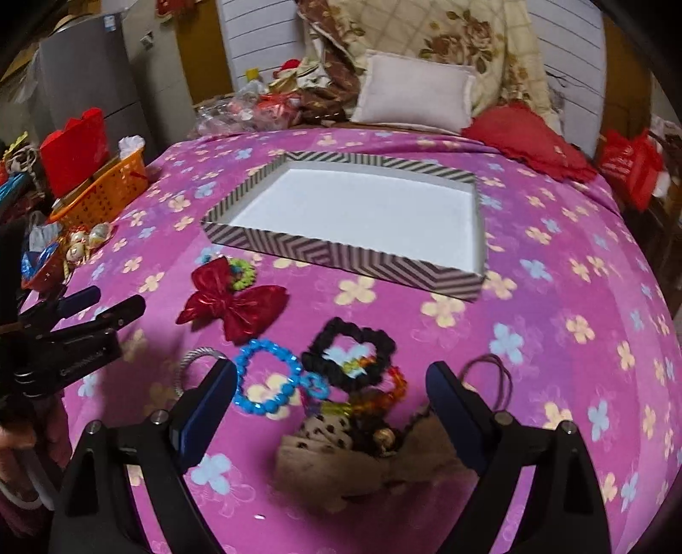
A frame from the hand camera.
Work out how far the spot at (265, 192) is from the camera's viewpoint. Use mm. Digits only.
395

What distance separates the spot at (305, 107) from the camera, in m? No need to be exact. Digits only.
0.76

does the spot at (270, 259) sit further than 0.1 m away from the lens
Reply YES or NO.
YES

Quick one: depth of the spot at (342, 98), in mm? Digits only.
722

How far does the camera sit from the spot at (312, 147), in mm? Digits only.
526

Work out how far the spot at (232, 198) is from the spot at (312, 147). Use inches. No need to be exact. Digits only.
11

